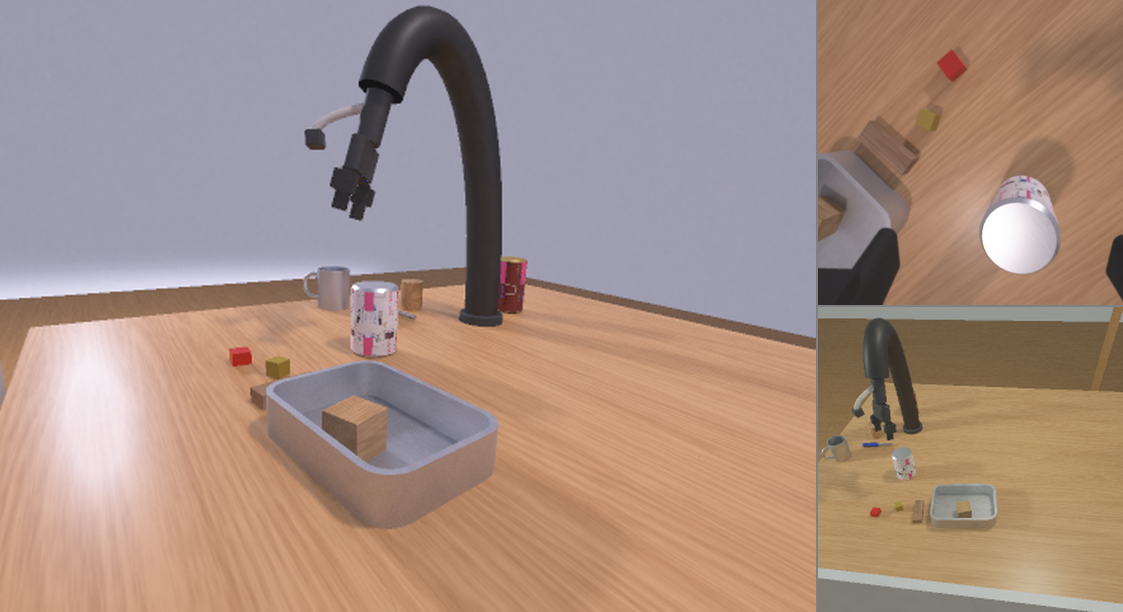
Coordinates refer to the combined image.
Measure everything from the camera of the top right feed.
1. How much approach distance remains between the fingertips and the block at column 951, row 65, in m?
0.235 metres.
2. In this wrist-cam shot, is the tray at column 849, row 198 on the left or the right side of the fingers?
Left.
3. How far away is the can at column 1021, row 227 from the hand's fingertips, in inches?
4.4 inches.
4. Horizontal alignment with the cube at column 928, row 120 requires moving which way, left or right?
Left.
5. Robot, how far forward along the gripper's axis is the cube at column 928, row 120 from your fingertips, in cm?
22.2 centimetres.
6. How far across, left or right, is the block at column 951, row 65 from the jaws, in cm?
5.2 centimetres left.
